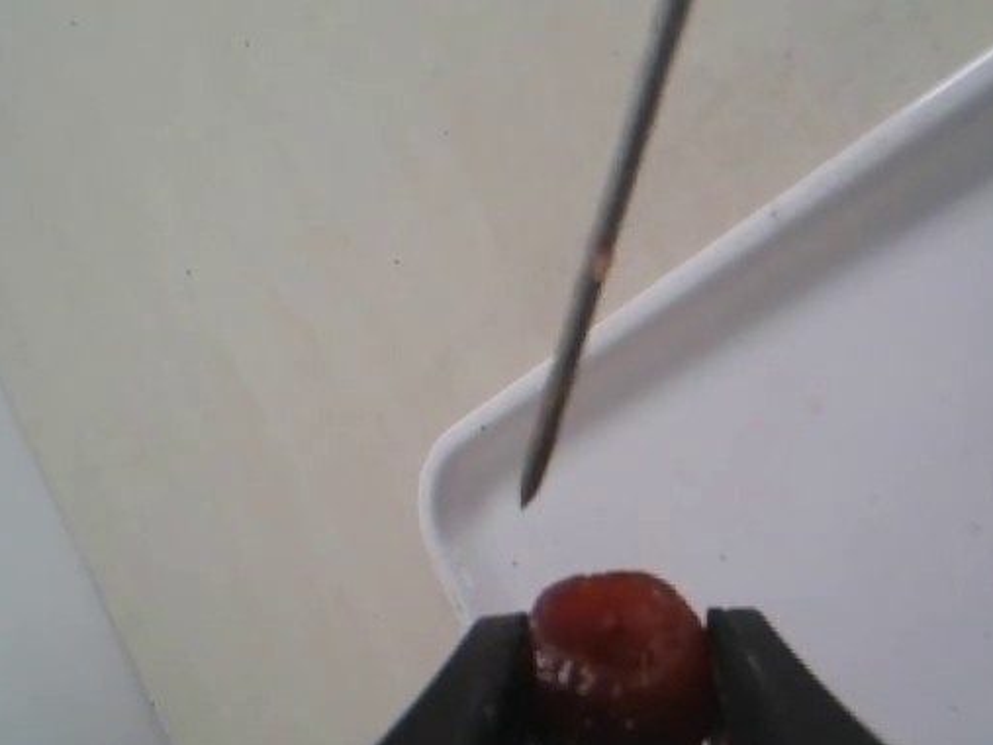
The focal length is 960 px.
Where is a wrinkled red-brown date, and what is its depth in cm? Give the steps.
Position in the image: (621, 657)
Opposite edges: (536, 687), (712, 678)
Span in the image = √((712 - 536)² + (687 - 678)²) = 176 px
Real span ≈ 1.9 cm
Distance = focal length · real span / span in the image = 960 · 1.9 / 176 = 10.4 cm
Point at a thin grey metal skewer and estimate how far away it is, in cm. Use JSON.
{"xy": [578, 328], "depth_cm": 24.7}
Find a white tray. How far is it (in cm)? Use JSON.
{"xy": [917, 420], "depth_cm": 20.2}
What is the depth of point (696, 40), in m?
0.218
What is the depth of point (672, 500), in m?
0.241
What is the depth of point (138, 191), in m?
0.354
